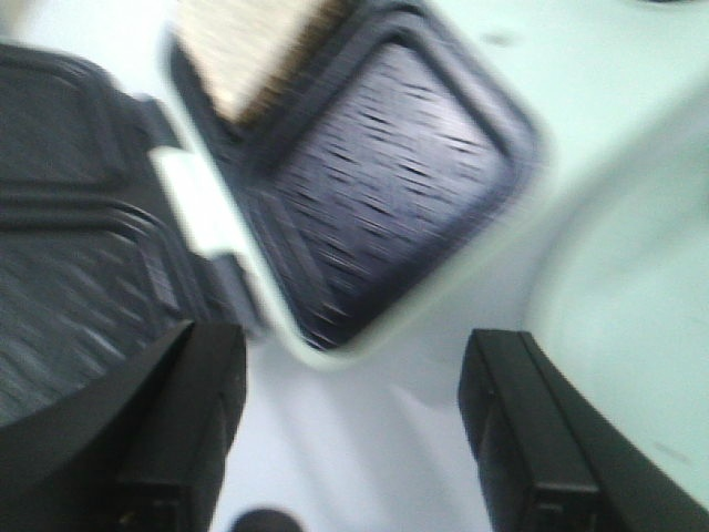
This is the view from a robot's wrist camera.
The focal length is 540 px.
**Question:** As seen in the photo, which lies farther from the camera: the point at (450, 361) or the point at (577, 343)?
**Answer:** point at (450, 361)

**Question:** Would you say the point at (484, 275) or the point at (681, 177) is farther from the camera?
**Answer:** point at (484, 275)

**Question:** distance from camera to the point at (369, 466)? (Unit: millimeters) No need to be exact. Leave out the unit.
**Answer:** 296

**Question:** I'm checking: the point at (213, 442) further than 50 mm from the camera? Reply YES or NO.
**Answer:** YES.

**Question:** How far does the point at (484, 275) sit from the point at (213, 442)? (Unit: millimeters) No need to be exact. Leave out the unit.
**Answer:** 200

**Question:** Report the depth value at the point at (321, 200). (Unit: millimeters) No need to be exact. Leave out the unit.
**Answer:** 263

